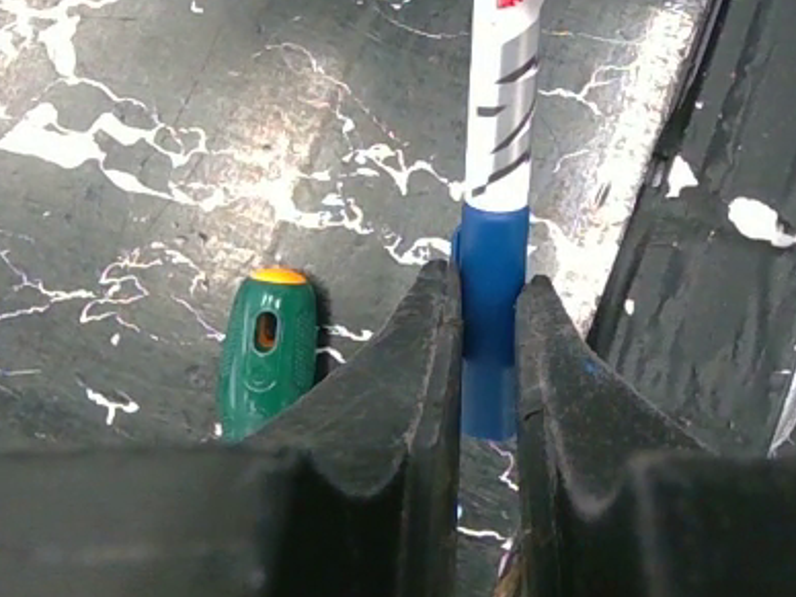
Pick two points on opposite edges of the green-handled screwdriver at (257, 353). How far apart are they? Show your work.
True size ≈ 2.5 cm
Edge pixels: (224, 351), (314, 357)
Size in the image = √((314 − 224)² + (357 − 351)²) = 90 px
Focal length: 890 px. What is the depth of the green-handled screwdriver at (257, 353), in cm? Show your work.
Distance = focal length × true size / size in the image = 890 × 2.5 / 90 = 24.7 cm
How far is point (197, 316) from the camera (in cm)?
27.5
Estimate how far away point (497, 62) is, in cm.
12.7
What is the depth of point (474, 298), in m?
0.137
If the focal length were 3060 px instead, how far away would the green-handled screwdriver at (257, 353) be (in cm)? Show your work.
Distance = focal length × true size / size in the image = 3060 × 2.5 / 90 = 85.0 cm
